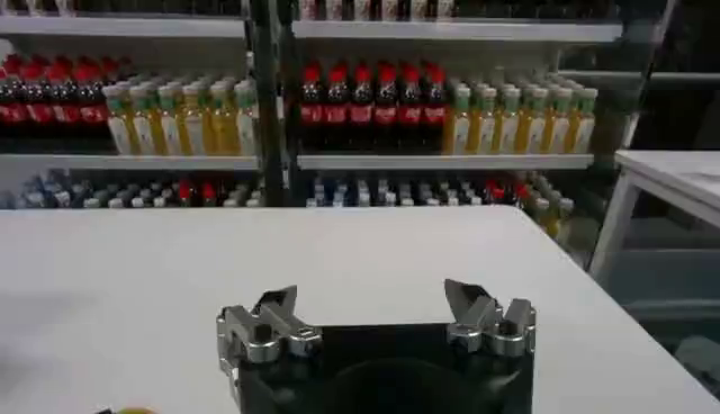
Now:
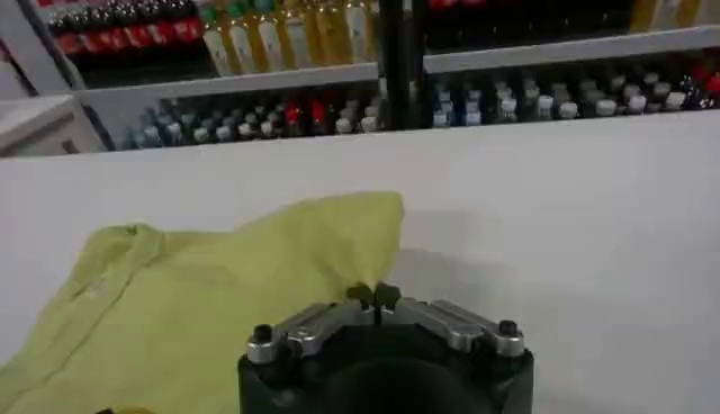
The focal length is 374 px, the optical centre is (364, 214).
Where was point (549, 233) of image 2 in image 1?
[316, 268]
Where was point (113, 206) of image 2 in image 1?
[1, 249]
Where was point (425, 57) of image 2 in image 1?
[299, 157]
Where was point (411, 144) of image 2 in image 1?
[254, 216]
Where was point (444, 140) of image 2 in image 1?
[278, 214]
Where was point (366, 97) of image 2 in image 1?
[253, 183]
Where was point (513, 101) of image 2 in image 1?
[367, 195]
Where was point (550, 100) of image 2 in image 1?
[394, 196]
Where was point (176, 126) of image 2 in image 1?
[64, 195]
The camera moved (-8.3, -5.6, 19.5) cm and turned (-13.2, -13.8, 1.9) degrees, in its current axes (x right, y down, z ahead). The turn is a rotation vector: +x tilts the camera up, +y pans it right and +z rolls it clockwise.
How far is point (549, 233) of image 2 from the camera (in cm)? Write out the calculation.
In image 1: (316, 268)
Lens distortion: small
Corrected for the turn = (316, 268) rotated by (13.2, 13.8, -1.9) degrees = (407, 181)
Disparity in x = 407 - 549 = -142 px
Pixels from centre = 407 - 364 = 43 px
Depth = (focal length * move right - pixels from centre * move ahead) / disparity = (374 * (-8.3) - 43 * 19.5) / (-142) = (-3104.2 - 838.5) / (-142) = -3942.7 / (-142) = 27.8 cm
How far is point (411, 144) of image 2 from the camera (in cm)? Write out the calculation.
In image 1: (254, 216)
Lens distortion: small
Corrected for the turn = (254, 216) rotated by (13.2, 13.8, -1.9) degrees = (345, 132)
Disparity in x = 345 - 411 = -66 px
Pixels from centre = 345 - 364 = -19 px
Depth = (focal length * move right - pixels from centre * move ahead) / disparity = (374 * (-8.3) - (-19) * 19.5) / (-66) = (-3104.2 - (-370.5)) / (-66) = -2733.7 / (-66) = 41.4 cm
